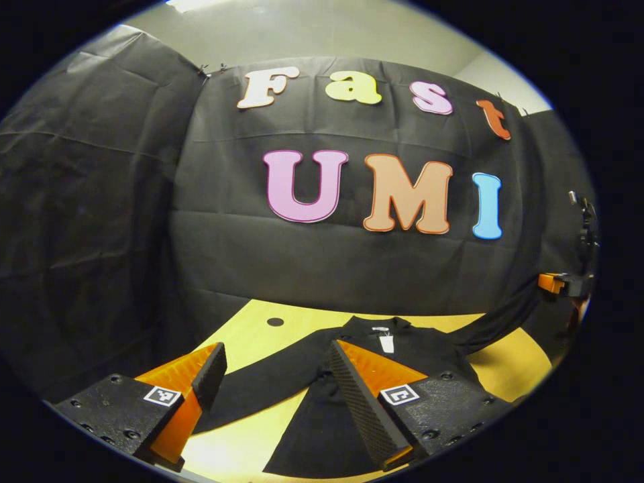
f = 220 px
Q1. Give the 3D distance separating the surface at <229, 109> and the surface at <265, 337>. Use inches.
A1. 40.8

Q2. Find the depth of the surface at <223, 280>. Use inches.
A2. 29.8

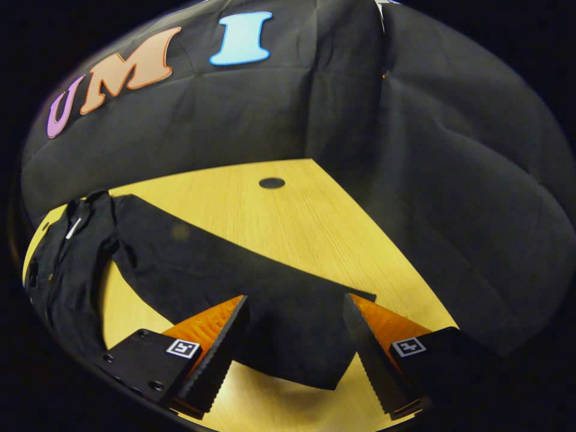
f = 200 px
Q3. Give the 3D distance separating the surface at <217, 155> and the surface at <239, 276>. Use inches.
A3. 17.5

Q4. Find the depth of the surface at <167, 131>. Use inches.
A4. 16.9

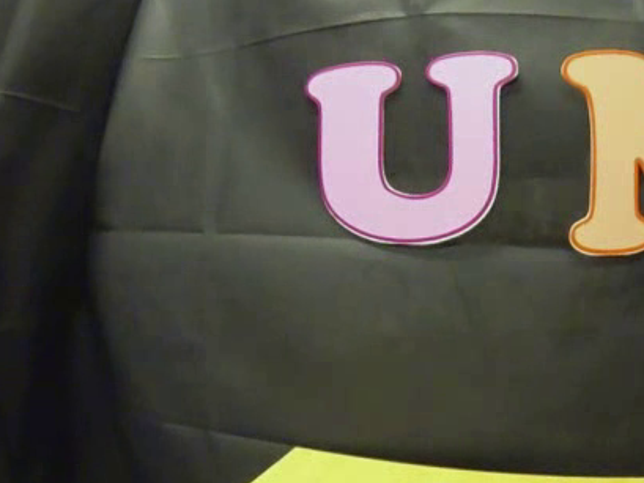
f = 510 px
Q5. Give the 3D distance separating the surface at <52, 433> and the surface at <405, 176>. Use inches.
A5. 28.0

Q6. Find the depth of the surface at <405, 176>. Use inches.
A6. 25.9

